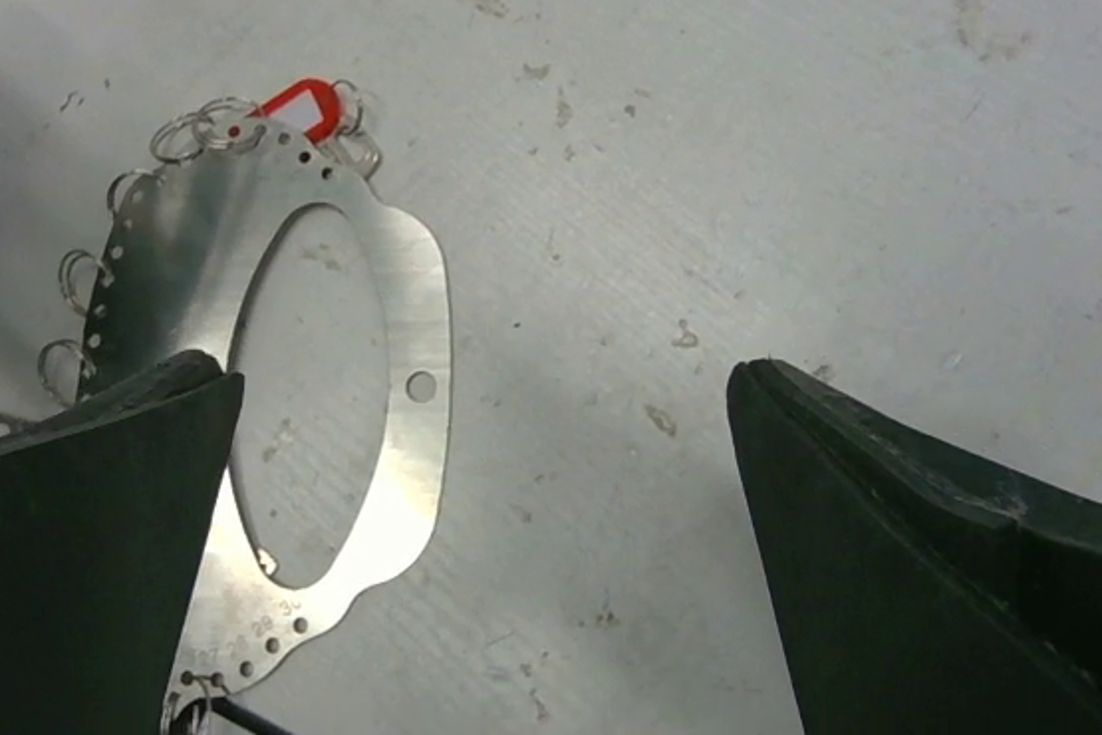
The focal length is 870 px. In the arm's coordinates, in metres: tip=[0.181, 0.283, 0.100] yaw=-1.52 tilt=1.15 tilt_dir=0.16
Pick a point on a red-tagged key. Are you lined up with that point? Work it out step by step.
Red-tagged key: pixel (306, 106)
Where the gripper would land if it went straight down: (563, 419)
Offset right in the picture ~ -0.083 m
Offset up in the picture ~ 0.103 m
Picture right, in the arm's axes = (cos(yaw), sin(yaw)) = (cos(-1.52), sin(-1.52)) = (0.051, -0.999)
Picture up, in the arm's axes = (-sin(yaw), cos(yaw)) = (0.999, 0.051)
Move = offset right * picture right + offset up * picture up = -0.083 * (0.051, -0.999) + 0.103 * (0.999, 0.051) = (0.099, 0.088) m
Target = tip + move = (0.181, 0.283) + (0.099, 0.088) = (0.280, 0.371) m
Length of the move = sqrt(0.099**2 + 0.088**2) = 0.132 m
Lined up (within 0.02 m)? 0.132 >= 0.02, so no
